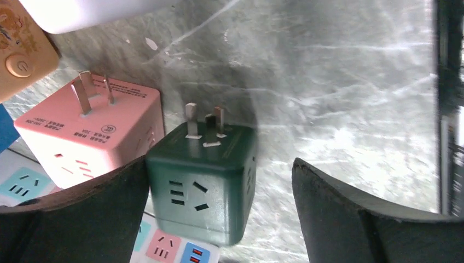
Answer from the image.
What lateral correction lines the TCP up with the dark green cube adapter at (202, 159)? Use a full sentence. Centering the tool tip on the dark green cube adapter at (202, 159) calls for a sideways translation of 0.4 in left.
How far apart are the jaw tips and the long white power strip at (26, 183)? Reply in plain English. Distance from the fingertips to the long white power strip at (26, 183): 9.7 in.
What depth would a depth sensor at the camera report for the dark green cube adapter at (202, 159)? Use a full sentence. Along the camera's viewing axis, the dark green cube adapter at (202, 159) is 4.8 in out.
